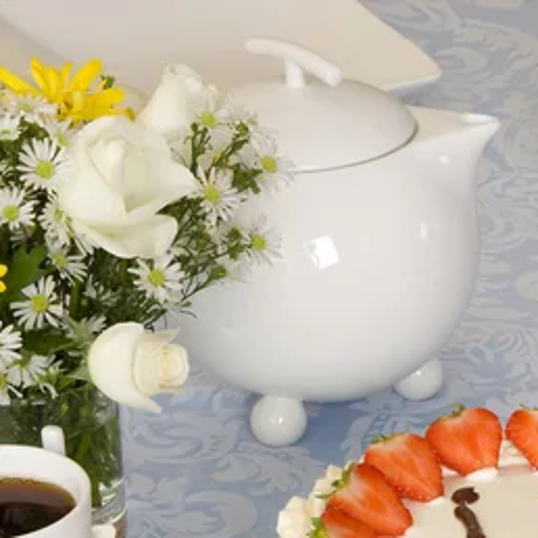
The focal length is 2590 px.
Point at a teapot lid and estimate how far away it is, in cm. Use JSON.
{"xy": [324, 111], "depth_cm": 105.3}
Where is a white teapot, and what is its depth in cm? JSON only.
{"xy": [345, 249], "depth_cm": 105.0}
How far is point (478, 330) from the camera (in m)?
1.207
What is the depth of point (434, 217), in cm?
107.1
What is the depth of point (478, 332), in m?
1.205
